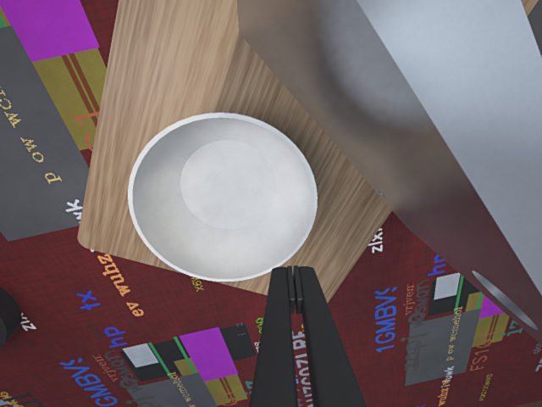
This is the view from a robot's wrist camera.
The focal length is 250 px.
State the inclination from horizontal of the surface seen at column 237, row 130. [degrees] 49°
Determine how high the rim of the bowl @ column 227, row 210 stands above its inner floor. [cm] 3.9 centimeters
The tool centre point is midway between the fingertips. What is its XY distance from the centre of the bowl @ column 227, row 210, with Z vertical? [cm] 3.3 centimeters
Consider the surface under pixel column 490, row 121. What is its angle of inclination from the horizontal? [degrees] 0°
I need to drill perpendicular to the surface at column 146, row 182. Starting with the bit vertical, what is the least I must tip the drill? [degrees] 71°
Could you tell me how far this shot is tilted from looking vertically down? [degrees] 26°
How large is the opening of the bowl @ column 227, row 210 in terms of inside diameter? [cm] 11.5 centimeters
